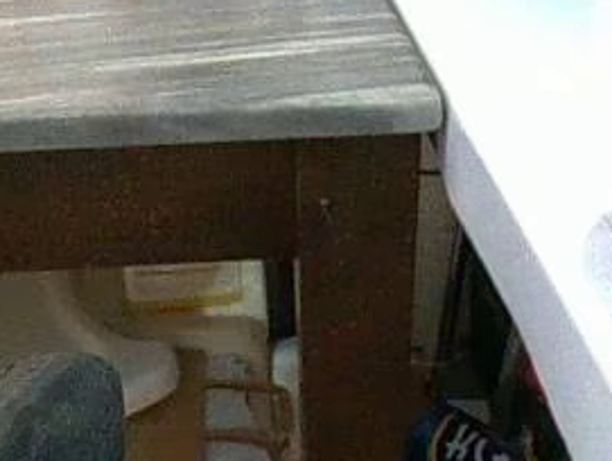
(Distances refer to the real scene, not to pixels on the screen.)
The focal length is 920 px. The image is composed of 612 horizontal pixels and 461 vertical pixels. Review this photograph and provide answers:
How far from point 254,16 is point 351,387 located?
21.5cm

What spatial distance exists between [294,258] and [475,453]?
47.8 centimetres

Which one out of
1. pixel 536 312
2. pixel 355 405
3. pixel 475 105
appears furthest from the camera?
pixel 355 405

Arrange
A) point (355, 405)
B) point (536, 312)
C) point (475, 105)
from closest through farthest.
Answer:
point (536, 312), point (475, 105), point (355, 405)

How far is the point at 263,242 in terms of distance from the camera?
0.474 metres

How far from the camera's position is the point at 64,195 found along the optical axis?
0.444 meters

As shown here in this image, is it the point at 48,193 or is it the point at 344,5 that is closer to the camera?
the point at 48,193

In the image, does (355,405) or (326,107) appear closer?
(326,107)

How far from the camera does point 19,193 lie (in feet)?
1.454

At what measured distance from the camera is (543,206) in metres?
0.315

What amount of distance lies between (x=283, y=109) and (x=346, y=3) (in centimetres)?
17.3

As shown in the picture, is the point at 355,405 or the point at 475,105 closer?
the point at 475,105

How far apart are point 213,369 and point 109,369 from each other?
2.891 ft

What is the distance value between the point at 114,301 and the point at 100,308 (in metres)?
0.021

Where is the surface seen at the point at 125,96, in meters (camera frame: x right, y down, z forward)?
(-0.080, -0.058, 0.420)

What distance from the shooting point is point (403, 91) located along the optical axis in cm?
41.8

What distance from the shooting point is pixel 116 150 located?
0.429 m

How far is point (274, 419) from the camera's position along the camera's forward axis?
91.5cm

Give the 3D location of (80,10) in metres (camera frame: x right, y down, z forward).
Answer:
(-0.131, -0.126, 0.557)

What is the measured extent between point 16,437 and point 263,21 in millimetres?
469

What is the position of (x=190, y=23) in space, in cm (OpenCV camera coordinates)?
(-6.3, -11.2, 52.7)

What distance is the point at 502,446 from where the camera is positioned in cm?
87.5

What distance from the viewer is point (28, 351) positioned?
948 mm
